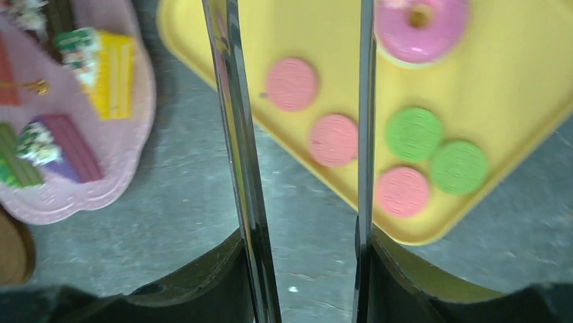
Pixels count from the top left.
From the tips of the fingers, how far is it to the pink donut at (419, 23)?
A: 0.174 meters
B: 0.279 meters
A

